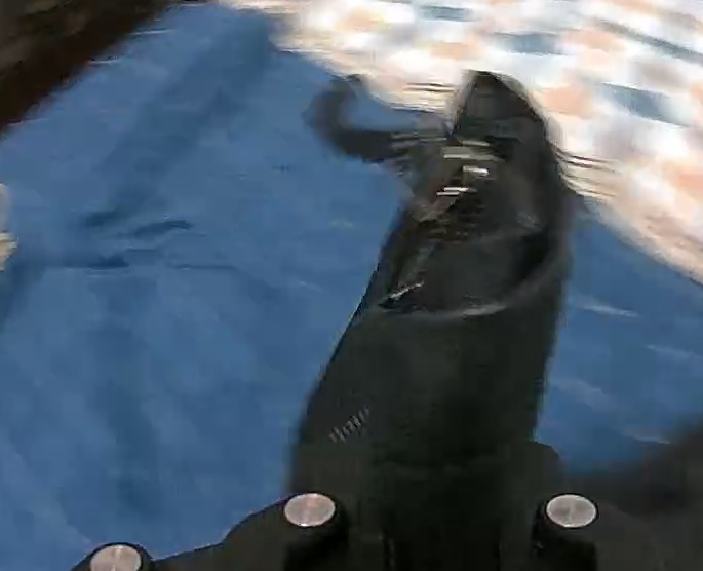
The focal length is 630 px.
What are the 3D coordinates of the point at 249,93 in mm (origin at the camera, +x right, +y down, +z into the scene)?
(-123, -221, 710)

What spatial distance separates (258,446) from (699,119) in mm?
529

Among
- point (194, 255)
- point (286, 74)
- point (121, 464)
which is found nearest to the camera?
point (121, 464)

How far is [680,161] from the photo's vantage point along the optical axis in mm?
555

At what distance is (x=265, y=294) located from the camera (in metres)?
0.541

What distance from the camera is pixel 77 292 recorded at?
0.552 m

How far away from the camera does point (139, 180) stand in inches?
24.81

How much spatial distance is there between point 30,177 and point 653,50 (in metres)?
0.726

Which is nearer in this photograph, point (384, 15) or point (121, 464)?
point (121, 464)

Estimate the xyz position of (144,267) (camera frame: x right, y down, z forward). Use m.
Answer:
(-0.193, -0.014, 0.566)

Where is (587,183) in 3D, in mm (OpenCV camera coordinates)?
(235, -100, 593)

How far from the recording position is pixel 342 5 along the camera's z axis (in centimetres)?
80.2

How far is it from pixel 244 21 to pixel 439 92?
11.31 inches

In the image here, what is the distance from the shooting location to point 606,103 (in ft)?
2.024

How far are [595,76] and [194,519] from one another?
59.2 centimetres

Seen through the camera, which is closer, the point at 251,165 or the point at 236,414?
the point at 236,414

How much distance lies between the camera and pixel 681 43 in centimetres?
62.0

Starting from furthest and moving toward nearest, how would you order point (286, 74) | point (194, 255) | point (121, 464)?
point (286, 74), point (194, 255), point (121, 464)

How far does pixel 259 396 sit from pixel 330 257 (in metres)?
0.148

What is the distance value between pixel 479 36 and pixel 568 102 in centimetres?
15.5

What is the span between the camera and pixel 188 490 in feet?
1.431

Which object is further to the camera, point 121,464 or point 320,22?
point 320,22

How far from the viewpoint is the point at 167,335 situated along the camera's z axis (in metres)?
0.521
